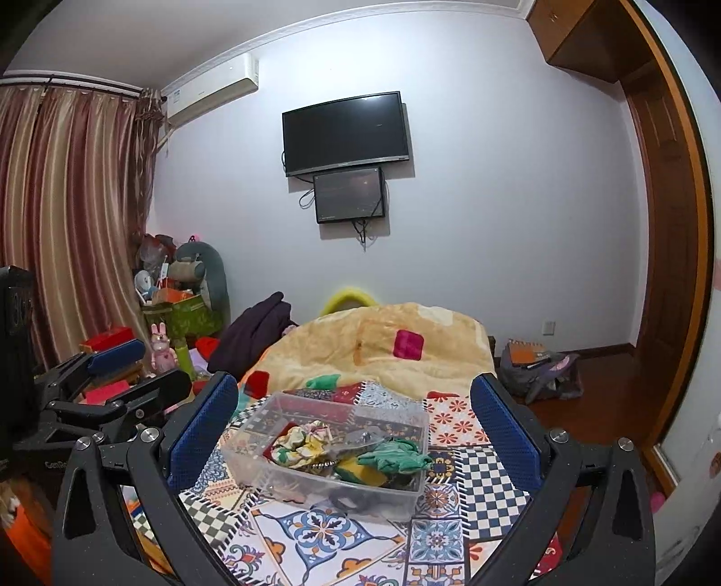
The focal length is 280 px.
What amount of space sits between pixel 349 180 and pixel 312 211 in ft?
1.008

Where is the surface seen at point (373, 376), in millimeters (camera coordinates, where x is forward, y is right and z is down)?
(686, 53, 193)

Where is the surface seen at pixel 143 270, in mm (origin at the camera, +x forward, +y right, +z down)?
(1672, -1581, -218)

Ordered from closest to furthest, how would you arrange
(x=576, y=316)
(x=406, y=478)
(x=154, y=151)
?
(x=406, y=478) < (x=576, y=316) < (x=154, y=151)

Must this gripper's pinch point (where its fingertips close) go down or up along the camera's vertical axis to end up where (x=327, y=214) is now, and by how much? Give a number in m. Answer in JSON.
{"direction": "up", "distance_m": 0.513}

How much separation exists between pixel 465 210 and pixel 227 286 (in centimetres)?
163.8

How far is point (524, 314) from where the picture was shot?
57.87 inches

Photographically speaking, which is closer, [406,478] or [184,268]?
[406,478]

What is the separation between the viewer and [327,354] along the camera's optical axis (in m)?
0.834

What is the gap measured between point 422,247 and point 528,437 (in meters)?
1.520

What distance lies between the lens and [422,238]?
1.504m

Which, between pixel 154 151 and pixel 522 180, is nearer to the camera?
pixel 522 180

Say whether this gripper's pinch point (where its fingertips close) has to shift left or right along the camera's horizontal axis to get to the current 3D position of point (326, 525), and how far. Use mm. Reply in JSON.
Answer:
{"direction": "left", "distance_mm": 33}

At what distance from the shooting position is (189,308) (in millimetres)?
1562

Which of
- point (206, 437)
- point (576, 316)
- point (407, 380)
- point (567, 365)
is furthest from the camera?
point (576, 316)

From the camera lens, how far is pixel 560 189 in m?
1.218

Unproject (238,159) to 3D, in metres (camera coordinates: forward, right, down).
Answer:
(1.609, -0.774, -0.947)

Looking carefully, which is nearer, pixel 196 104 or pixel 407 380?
pixel 407 380

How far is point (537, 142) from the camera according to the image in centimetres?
117.9

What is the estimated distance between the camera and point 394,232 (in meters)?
1.531

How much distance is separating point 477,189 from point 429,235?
0.393 meters

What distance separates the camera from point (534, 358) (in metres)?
1.201

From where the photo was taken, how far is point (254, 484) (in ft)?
1.011

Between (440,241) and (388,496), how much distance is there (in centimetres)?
142.5

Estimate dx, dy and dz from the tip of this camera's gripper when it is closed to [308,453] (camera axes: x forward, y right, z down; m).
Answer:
(0.179, -0.056, 0.156)

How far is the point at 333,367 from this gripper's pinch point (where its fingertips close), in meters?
0.688

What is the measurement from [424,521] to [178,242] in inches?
90.57
